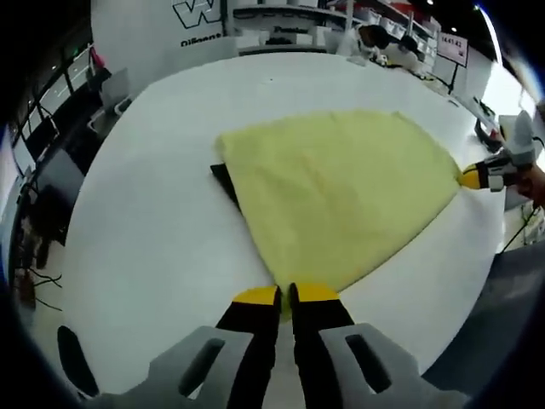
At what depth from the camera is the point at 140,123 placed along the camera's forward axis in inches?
12.09

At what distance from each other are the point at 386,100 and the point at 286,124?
33.2cm

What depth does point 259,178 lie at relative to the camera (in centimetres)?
17.5

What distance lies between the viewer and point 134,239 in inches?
5.70

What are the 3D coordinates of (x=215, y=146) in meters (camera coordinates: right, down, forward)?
(-0.082, -0.076, 0.220)

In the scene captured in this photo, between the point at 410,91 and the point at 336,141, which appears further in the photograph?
the point at 410,91

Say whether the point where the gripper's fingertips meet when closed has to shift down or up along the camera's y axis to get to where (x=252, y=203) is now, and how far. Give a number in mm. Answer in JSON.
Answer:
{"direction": "up", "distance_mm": 52}

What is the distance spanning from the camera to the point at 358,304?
113 mm

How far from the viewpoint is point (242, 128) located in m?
0.24

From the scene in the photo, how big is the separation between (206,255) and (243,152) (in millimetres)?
120

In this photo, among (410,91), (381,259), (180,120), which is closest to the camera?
(381,259)

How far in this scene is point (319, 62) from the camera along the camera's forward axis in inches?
22.59

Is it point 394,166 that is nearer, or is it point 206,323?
point 206,323

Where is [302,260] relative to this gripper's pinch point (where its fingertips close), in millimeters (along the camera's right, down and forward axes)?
(22, -9, 6)

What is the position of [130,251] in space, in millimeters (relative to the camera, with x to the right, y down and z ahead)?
(-152, 49, 137)

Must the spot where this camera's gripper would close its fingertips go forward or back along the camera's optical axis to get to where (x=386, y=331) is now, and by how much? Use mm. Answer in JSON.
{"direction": "back", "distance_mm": 28}

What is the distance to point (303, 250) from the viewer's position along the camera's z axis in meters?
0.13

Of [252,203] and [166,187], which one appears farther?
[166,187]

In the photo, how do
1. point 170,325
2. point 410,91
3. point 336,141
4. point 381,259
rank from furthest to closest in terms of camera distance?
point 410,91 > point 336,141 > point 381,259 > point 170,325

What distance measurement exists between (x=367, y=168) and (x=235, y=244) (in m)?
0.16

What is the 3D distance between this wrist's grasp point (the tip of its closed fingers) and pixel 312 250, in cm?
3.5

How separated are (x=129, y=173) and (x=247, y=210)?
0.21m

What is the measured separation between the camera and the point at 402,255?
13.2 cm

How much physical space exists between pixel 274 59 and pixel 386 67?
83.0cm

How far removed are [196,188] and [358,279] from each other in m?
0.18

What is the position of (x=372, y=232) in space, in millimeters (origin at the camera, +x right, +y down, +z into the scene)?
(84, 24, 141)

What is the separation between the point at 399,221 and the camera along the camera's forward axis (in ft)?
0.49
